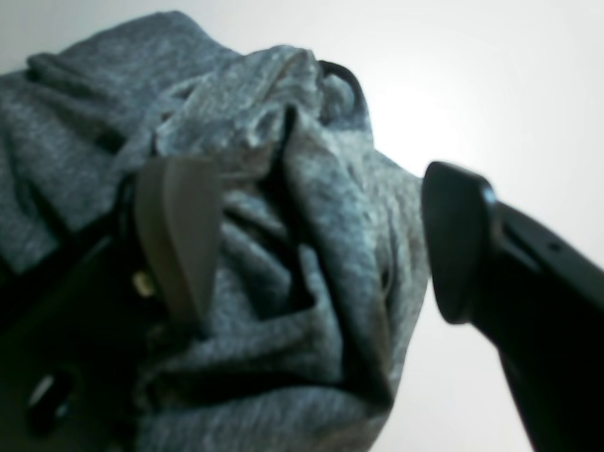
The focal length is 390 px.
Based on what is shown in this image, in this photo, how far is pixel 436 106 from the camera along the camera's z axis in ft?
0.734

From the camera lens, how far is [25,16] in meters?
0.225

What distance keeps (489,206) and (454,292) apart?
0.020 meters

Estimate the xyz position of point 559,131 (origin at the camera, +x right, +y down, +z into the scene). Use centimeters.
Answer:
(15.5, -5.7, 22.3)

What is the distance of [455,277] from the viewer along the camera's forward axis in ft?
0.266

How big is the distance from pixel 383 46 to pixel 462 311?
20.4 centimetres

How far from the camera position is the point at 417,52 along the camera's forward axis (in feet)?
0.774

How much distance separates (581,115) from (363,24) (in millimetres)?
147

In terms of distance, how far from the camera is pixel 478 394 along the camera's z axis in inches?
6.76

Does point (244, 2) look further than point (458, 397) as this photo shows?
Yes

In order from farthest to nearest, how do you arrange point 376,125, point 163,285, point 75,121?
point 376,125, point 75,121, point 163,285

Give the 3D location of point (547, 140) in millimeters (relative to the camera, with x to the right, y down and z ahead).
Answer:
(145, -51, 221)

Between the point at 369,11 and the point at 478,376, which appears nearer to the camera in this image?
the point at 478,376

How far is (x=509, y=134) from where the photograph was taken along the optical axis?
0.722 feet

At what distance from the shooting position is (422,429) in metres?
0.165

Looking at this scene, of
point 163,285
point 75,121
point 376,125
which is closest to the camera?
point 163,285

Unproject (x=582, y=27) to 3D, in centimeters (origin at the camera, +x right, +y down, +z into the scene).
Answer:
(19.6, -13.9, 25.6)

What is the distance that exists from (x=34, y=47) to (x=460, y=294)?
254mm

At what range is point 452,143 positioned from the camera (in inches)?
8.48

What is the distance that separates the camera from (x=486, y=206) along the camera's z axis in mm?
72

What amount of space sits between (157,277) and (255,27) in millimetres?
203

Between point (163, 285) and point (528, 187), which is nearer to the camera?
point (163, 285)

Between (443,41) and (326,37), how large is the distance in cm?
7.7
